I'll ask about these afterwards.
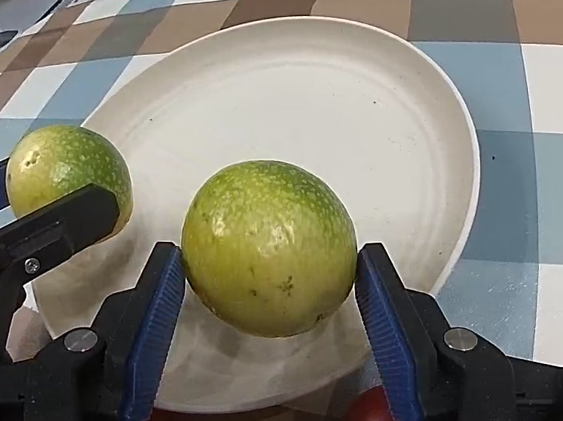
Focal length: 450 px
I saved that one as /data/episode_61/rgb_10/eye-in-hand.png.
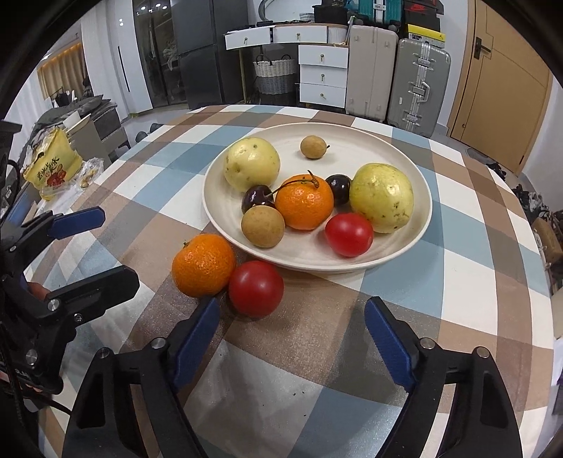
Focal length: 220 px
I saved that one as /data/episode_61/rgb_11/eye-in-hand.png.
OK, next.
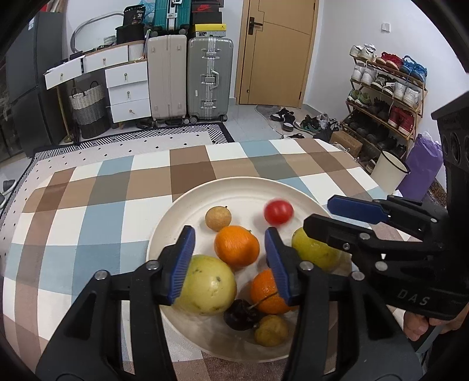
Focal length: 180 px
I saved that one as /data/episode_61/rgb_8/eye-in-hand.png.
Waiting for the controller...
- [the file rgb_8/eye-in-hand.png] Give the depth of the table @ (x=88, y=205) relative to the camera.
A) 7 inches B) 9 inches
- B
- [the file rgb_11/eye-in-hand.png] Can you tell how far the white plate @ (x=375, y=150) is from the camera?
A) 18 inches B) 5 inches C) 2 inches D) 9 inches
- D
